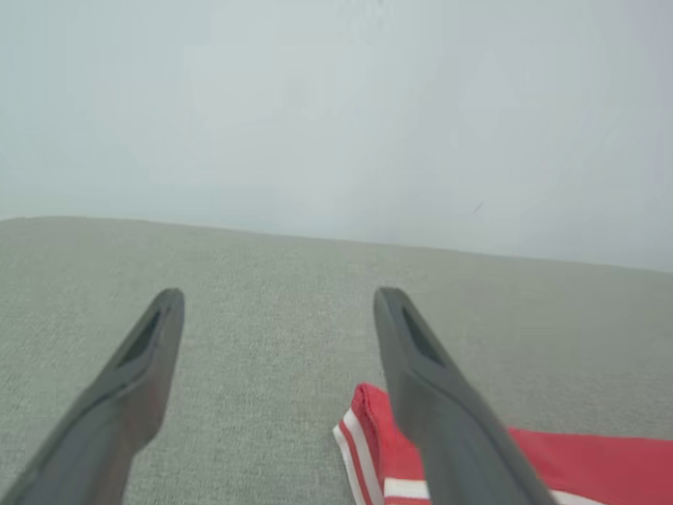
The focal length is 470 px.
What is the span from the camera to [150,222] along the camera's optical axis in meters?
0.491

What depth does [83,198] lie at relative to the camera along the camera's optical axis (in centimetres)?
61.2

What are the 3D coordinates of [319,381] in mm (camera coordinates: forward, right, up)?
(295, -11, -82)

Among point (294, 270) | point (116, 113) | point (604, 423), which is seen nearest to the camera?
point (604, 423)

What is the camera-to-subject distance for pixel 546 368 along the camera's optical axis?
0.346 metres

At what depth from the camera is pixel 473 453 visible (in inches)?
2.75

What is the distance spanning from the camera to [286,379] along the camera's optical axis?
291mm

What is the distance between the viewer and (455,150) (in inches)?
25.86

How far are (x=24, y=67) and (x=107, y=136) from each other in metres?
0.123

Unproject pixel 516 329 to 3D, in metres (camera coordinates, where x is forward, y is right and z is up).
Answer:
(0.387, 0.141, -0.061)

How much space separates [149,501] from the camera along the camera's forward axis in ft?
0.685

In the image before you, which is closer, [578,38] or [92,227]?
[92,227]

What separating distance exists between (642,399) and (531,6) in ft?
1.528

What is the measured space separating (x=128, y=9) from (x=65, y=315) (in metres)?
0.395

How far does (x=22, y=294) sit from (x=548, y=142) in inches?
25.28

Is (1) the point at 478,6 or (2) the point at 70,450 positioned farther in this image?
(1) the point at 478,6

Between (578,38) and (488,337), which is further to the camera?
(578,38)

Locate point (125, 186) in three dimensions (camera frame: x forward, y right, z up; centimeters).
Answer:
(61.4, -28.6, 9.1)

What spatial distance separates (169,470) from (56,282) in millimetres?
210

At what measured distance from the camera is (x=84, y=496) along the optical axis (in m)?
0.058

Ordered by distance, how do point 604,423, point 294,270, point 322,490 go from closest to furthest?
point 322,490 → point 604,423 → point 294,270

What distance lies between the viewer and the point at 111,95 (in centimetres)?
56.5

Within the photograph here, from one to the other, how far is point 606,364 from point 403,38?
423mm
